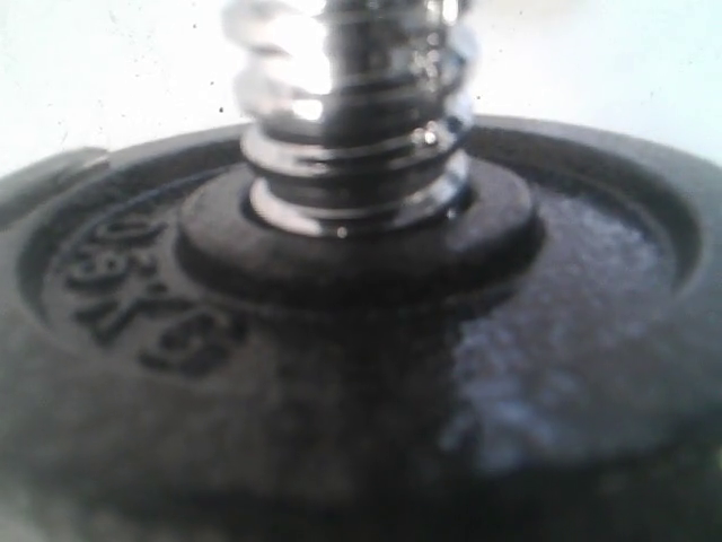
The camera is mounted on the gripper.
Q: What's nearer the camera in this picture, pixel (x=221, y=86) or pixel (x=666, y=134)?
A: Pixel (x=221, y=86).
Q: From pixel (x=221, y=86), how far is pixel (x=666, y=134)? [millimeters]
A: 173 mm.
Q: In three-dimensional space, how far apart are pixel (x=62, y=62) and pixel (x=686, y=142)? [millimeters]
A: 233 mm.
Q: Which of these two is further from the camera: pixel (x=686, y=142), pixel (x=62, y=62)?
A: Pixel (x=686, y=142).
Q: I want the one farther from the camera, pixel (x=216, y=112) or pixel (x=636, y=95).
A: Pixel (x=636, y=95).
